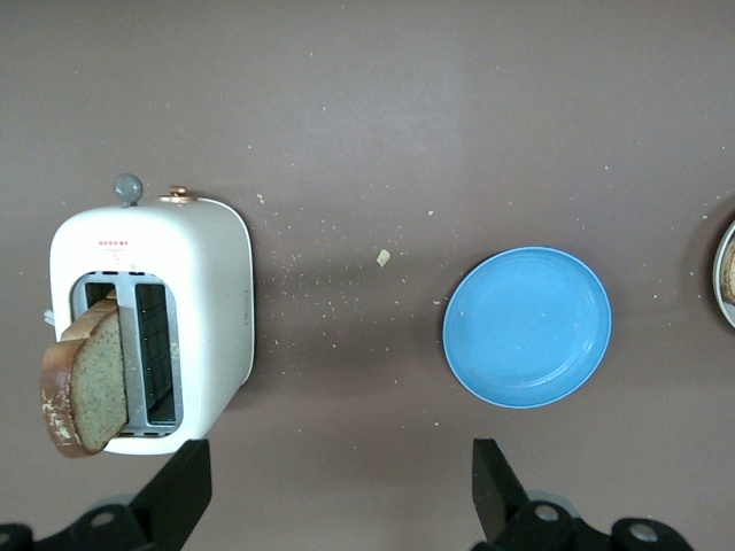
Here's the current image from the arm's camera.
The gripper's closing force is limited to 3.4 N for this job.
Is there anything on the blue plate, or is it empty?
The blue plate is empty.
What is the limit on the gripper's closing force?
The gripper's closing force is limited to 3.4 N.
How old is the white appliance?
The photo can't show how old the white appliance is.
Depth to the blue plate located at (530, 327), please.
53.8 cm
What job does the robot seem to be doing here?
Handling bread at a toaster
